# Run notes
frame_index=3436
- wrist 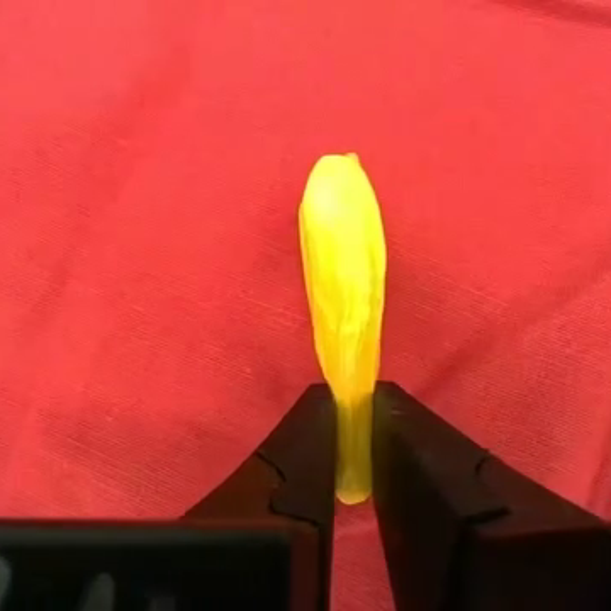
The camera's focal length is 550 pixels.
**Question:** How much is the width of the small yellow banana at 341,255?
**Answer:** 1.3 centimetres

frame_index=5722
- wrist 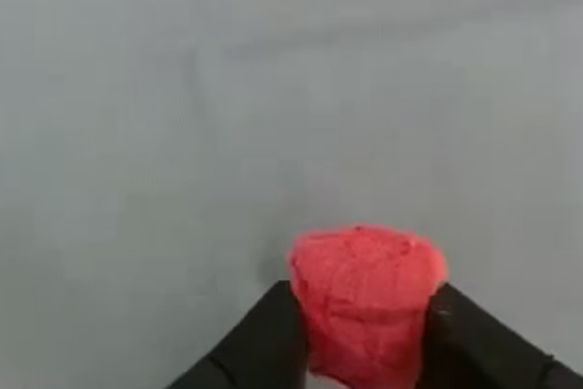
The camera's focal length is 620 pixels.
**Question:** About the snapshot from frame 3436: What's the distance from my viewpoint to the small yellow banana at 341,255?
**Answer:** 10.2 centimetres

